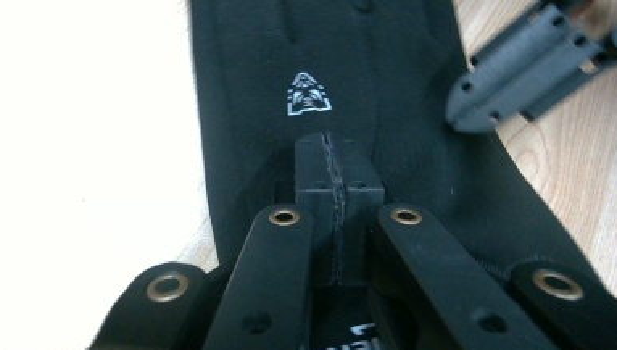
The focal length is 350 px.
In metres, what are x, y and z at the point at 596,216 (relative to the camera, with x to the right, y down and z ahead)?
(0.115, 0.017, 0.141)

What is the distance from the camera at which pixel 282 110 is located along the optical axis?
0.111m

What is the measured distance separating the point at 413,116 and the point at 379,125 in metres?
0.014

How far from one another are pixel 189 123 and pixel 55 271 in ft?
0.187

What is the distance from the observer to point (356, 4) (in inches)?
5.62

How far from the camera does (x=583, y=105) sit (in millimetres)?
162

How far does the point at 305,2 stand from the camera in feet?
0.441

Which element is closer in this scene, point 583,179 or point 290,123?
point 290,123

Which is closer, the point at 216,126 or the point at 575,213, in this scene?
the point at 216,126

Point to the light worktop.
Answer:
(595,184)

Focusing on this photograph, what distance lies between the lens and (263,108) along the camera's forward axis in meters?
0.109

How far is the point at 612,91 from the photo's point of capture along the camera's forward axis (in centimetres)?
17.1

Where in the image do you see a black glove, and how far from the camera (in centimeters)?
[345,54], 12.8 centimeters

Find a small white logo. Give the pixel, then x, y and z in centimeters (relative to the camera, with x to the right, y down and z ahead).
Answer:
[308,95], at (0.0, -2.6, 11.5)

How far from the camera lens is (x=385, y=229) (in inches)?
2.85

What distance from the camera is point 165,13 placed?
0.131 m

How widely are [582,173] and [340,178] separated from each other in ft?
0.400

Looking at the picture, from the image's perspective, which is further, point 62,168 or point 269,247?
point 62,168

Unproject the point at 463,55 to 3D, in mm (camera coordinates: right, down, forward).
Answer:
(64, -50, 146)

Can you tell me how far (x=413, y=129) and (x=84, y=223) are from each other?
108 mm
